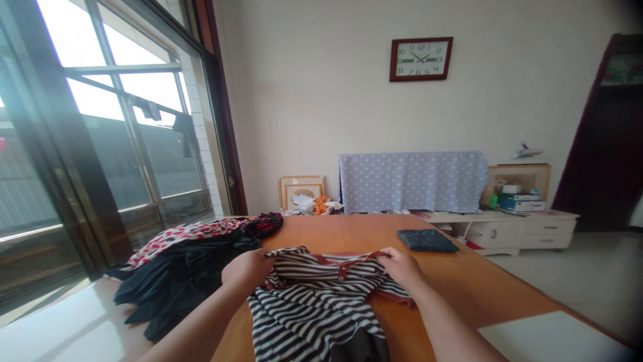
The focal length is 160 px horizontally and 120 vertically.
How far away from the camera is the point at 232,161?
1.46 meters

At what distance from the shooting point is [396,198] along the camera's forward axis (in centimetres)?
156.1

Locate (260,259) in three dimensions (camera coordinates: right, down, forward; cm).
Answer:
(-13.8, 21.8, 35.5)

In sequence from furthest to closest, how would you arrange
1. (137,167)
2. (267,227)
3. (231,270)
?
(137,167) > (267,227) > (231,270)

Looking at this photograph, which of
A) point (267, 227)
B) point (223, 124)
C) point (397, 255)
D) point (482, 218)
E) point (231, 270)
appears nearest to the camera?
point (231, 270)

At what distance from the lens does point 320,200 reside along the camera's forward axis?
5.082 ft

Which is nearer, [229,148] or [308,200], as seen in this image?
[229,148]

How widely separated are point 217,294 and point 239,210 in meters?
1.49

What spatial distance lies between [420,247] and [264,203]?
1644 millimetres

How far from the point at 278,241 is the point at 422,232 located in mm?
614

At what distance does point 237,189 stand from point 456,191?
215.6 cm

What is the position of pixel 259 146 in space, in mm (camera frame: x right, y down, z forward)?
(-628, -517, 1586)

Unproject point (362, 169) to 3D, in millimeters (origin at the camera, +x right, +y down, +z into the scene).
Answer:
(359, -196, 1461)

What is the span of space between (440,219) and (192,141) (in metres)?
3.31

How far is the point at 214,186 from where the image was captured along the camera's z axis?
157.6cm

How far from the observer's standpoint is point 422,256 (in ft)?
1.73

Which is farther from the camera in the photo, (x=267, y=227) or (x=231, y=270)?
(x=267, y=227)

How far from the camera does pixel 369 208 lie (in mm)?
1561

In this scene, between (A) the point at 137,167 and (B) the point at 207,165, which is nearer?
(B) the point at 207,165

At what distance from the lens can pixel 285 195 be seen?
179.9 cm

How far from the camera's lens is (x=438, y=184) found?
4.969 feet

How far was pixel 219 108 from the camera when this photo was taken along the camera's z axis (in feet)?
4.24

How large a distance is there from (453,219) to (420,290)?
1546 millimetres
